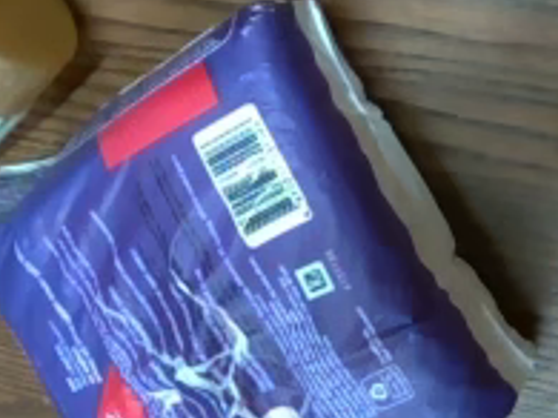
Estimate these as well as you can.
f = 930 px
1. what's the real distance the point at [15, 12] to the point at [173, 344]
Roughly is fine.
0.11 meters.
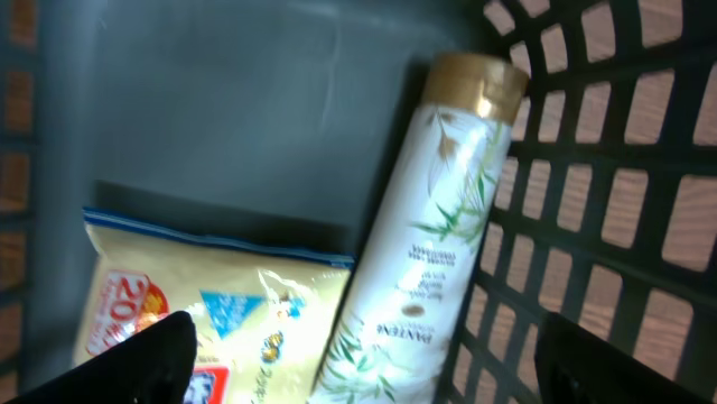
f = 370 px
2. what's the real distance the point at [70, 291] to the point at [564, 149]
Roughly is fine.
0.26 meters.
